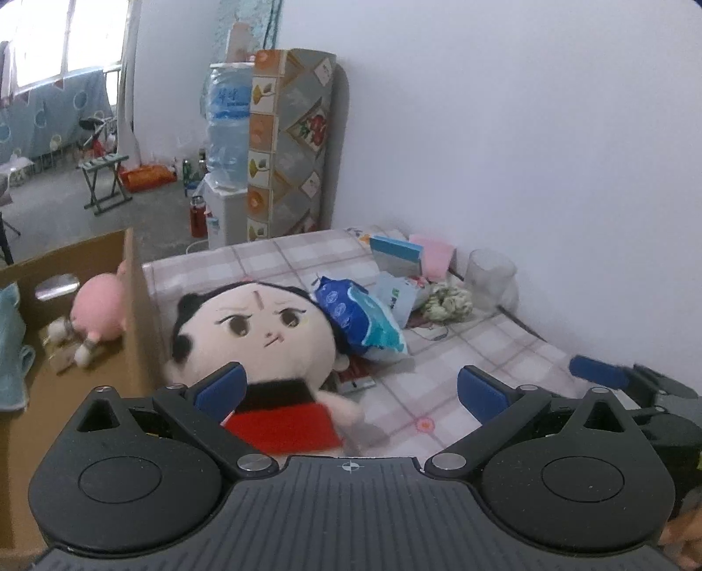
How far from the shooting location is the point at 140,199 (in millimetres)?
1668

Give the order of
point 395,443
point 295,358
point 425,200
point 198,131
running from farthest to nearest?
point 198,131 > point 425,200 > point 395,443 > point 295,358

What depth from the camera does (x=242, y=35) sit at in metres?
0.74

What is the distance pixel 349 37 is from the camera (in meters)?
0.64

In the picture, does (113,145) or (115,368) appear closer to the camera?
(115,368)

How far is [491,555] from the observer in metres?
0.04

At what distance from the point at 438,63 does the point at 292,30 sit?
2.268 ft

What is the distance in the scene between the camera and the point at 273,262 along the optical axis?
50.7 centimetres

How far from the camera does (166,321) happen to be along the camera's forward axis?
1.225 ft

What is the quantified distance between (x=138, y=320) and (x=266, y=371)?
12.8cm

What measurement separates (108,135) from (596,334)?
340.5 cm

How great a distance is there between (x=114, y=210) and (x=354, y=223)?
5.254 ft

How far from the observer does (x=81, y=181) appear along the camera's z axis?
1.84 m

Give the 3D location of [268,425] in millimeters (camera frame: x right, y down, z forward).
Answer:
(-60, 95, 217)

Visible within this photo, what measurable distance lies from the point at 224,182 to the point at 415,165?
627 mm

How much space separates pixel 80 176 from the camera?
6.358 feet

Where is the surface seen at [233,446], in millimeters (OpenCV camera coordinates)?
(-27, 35, 65)

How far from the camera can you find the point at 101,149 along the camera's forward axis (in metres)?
2.17

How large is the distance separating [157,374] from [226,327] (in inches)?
3.61

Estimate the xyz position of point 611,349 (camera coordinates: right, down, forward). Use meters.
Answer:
(0.360, 0.080, 0.348)

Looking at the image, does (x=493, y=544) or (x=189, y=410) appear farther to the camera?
(x=189, y=410)

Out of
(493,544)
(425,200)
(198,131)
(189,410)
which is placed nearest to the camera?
(493,544)

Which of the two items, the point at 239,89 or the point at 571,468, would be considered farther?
the point at 239,89
